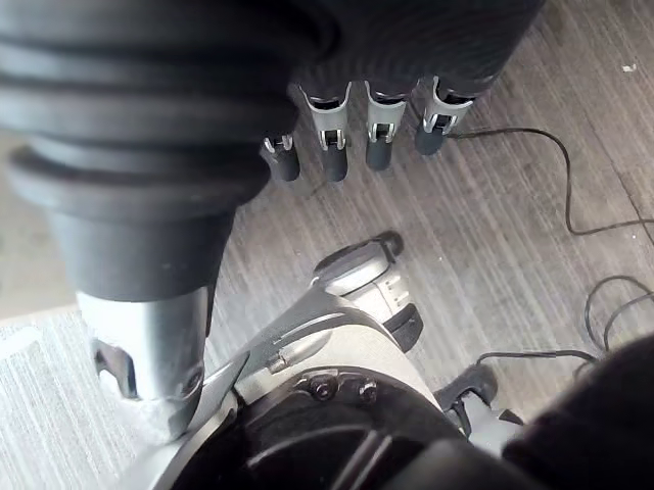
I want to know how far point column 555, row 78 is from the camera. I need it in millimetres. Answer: 565 mm
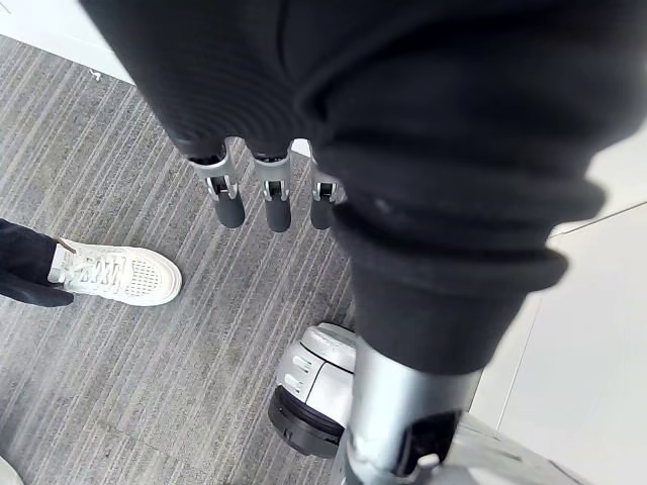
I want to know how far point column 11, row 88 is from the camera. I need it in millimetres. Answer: 636 mm
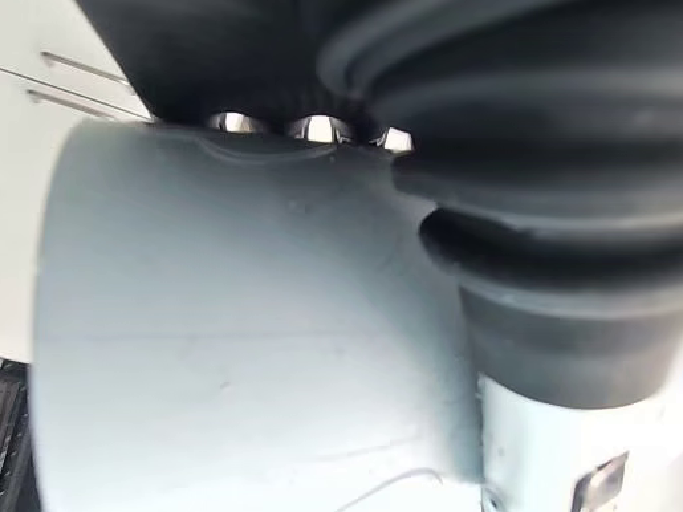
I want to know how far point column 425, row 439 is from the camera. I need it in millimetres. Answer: 74 mm
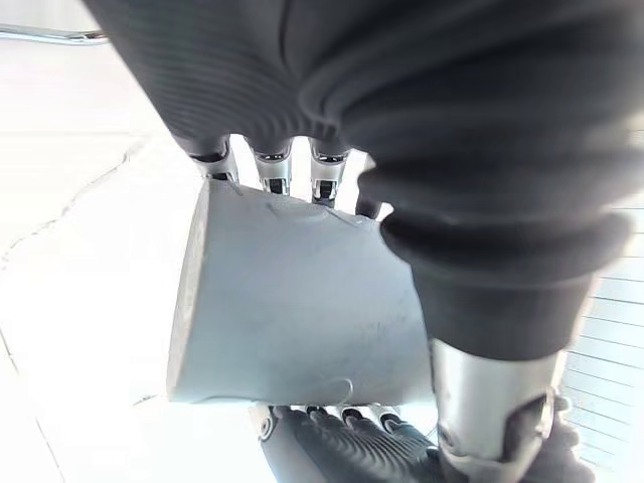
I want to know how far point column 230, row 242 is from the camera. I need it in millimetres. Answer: 81 mm
